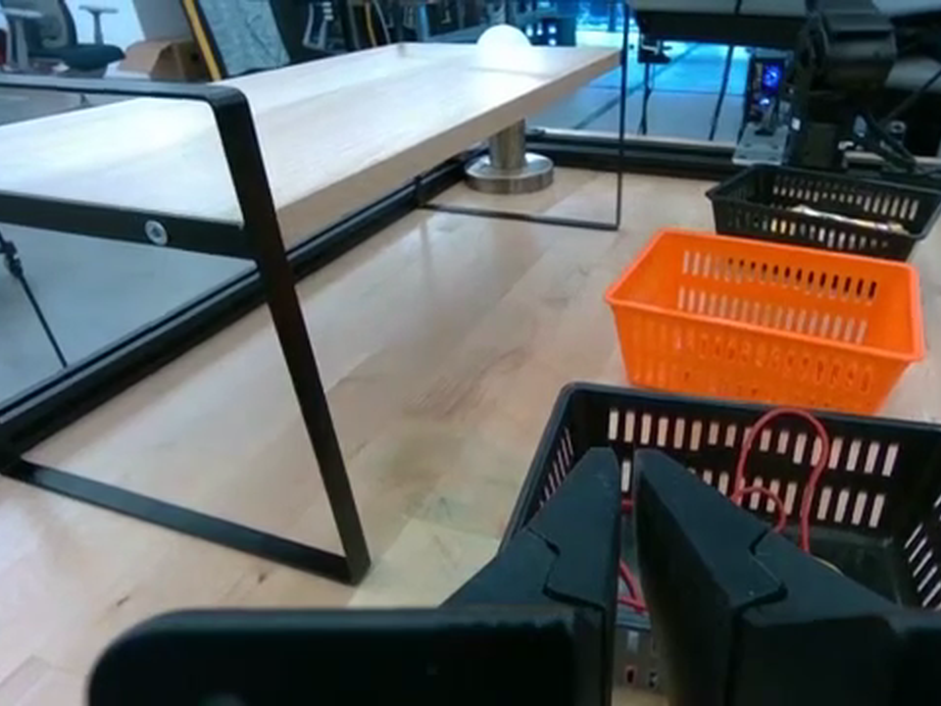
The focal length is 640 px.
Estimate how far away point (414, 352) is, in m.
0.405
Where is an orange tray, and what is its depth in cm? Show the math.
Pixel: (826, 352)
Endpoints: (607, 300), (924, 345)
Size in pixels = sqrt((924 - 607)^2 + (345 - 300)^2) = 320 px
Physical size ≈ 15.1 cm
Depth = focal length * physical size / size in pixels = 640 * 15.1 / 320 = 30.2 cm
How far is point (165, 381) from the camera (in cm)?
37.8
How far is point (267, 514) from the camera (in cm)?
28.7
